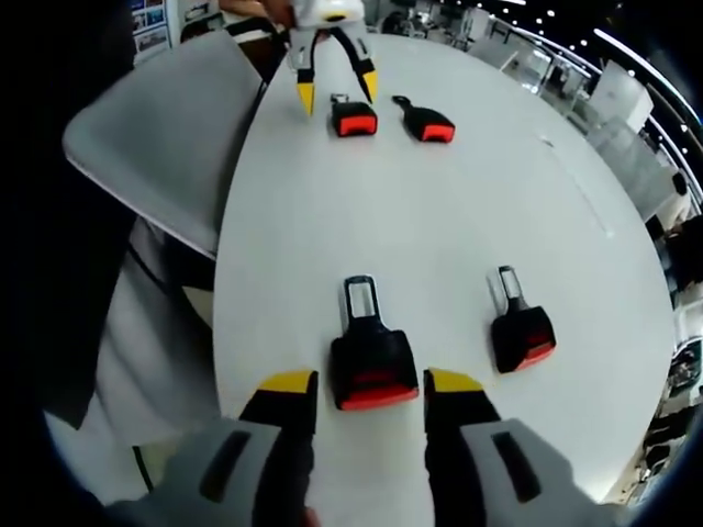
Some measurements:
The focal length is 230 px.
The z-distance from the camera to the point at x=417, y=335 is 15.8 centimeters.
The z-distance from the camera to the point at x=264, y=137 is 25.5 centimeters.
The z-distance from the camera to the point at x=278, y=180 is 21.6 centimeters.
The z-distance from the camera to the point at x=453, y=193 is 22.2 centimeters.
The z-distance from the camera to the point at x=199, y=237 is 17.6 centimeters.
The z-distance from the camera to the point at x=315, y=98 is 31.5 centimeters.
